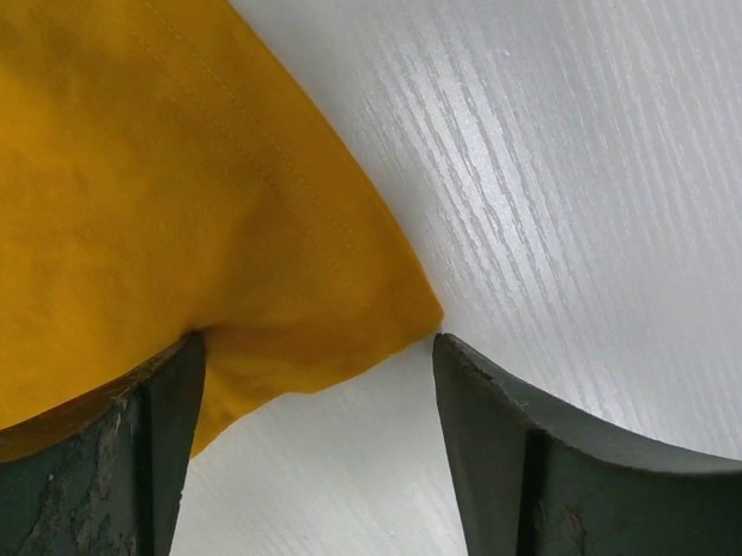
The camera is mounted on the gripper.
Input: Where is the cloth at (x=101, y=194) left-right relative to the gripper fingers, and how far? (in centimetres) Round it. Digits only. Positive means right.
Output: -6
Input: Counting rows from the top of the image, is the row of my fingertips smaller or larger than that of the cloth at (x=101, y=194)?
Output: Larger
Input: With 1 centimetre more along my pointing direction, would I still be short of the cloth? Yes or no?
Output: Yes
